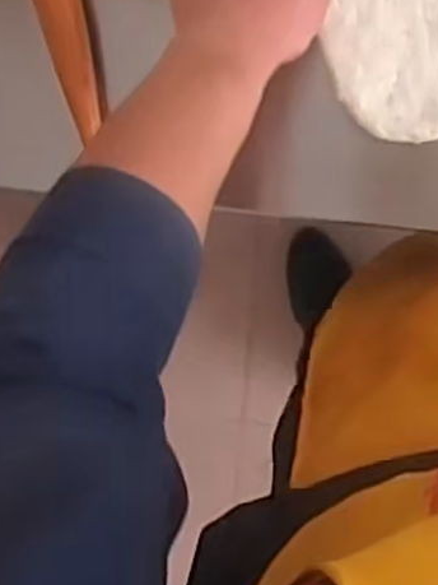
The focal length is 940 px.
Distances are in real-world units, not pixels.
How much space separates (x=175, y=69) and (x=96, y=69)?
0.154 m

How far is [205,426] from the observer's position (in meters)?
1.446

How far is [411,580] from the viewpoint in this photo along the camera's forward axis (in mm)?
284

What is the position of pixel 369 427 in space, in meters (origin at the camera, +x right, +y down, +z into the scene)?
(0.086, 0.076, 0.541)

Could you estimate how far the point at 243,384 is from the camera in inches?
57.61

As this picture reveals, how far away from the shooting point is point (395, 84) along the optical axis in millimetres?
591

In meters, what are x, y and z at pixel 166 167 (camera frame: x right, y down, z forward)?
(-0.026, -0.063, 0.469)

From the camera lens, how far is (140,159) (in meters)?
0.468

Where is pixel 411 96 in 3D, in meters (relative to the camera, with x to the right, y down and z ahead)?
(0.124, -0.126, 0.591)

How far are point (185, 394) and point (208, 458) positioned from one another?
0.106 m

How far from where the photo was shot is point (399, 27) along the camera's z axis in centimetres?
58.5

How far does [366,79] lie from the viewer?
0.591 meters

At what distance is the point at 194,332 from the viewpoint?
1.433m

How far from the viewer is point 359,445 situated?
0.531 m
